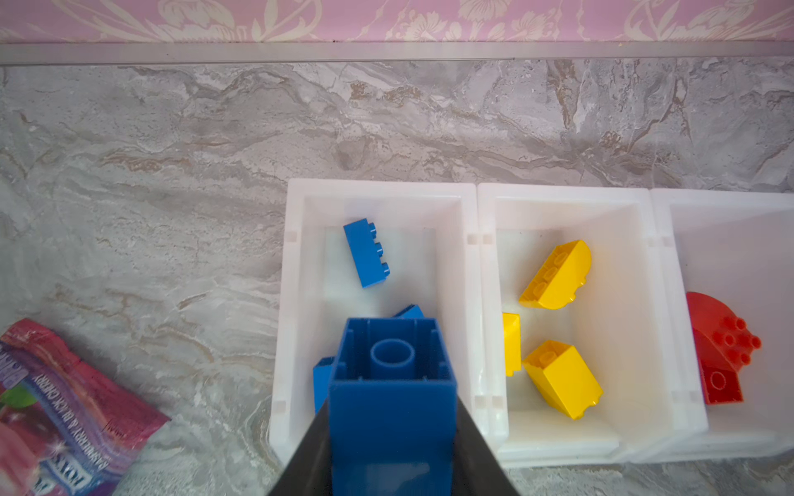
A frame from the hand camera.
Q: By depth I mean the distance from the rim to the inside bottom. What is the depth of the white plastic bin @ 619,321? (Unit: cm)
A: 7.7
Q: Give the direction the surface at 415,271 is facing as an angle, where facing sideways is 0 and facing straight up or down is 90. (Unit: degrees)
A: 87
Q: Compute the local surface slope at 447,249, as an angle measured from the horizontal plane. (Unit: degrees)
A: 89
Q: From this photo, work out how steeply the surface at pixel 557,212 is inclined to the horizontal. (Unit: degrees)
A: 90
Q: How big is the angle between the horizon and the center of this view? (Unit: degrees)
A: 79
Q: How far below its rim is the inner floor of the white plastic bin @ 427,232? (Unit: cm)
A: 7.8
